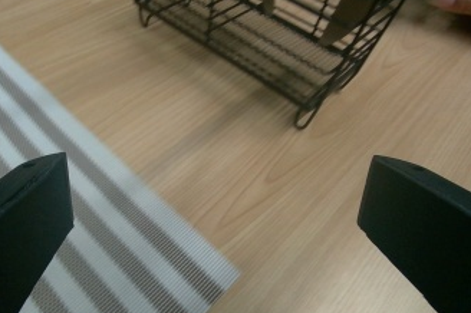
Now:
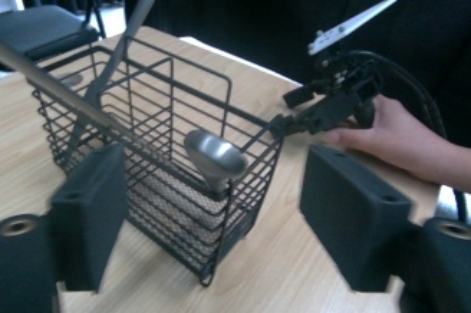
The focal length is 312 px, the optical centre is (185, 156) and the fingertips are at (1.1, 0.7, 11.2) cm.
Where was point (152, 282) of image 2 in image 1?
[243, 121]
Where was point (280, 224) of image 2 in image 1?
[377, 85]
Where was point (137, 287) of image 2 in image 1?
[227, 124]
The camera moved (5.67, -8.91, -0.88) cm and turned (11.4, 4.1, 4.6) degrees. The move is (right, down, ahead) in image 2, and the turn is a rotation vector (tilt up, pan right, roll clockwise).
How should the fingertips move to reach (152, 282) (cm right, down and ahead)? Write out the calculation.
Same point in image 1: (243, 121)
Lens distortion: small
Without the rotation = (243, 121) rotated by (-11.4, -4.1, -4.6) degrees = (219, 180)
Shift in y = 180 - 282 = -102 px
Pixels from centre = 180 - 156 = 24 px
Depth = (focal length * move down - pixels from centre * move ahead) / shift = (312 * (-8.91) - 24 * (-0.88)) / (-102) = (-2779.92 - (-21.12)) / (-102) = -2758.8 / (-102) = 27.0 cm
Right of the camera = (x - centre x) * depth / focal length = (152 - 185) * 27.0 / 312 = -2.9 cm
Down from the camera = (y - centre y) * depth / focal length = (282 - 156) * 27.0 / 312 = 10.9 cm
From the fingertips = (right, down, depth) - fingertips = (-2.9, 10.9, 27.0) - (1.1, 0.7, 11.2) = (-4.0, 10.2, 15.8) cm
Would closing now pinch that exact spot? no
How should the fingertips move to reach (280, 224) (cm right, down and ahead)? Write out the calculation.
Same point in image 1: (377, 85)
Lens distortion: small
Without the rotation = (377, 85) rotated by (-11.4, -4.1, -4.6) degrees = (339, 137)
Shift in y = 137 - 224 = -87 px
Pixels from centre = 137 - 156 = -19 px
Depth = (focal length * move down - pixels from centre * move ahead) / shift = (312 * (-8.91) - (-19) * (-0.88)) / (-87) = (-2779.92 - 16.72) / (-87) = -2796.64 / (-87) = 32.1 cm
Right of the camera = (x - centre x) * depth / focal length = (280 - 185) * 32.1 / 312 = 9.8 cm
Down from the camera = (y - centre y) * depth / focal length = (224 - 156) * 32.1 / 312 = 7.0 cm
From the fingertips = (right, down, depth) - fingertips = (9.8, 7.0, 32.1) - (1.1, 0.7, 11.2) = (8.7, 6.3, 20.9) cm
Would closing now pinch that exact spot? no
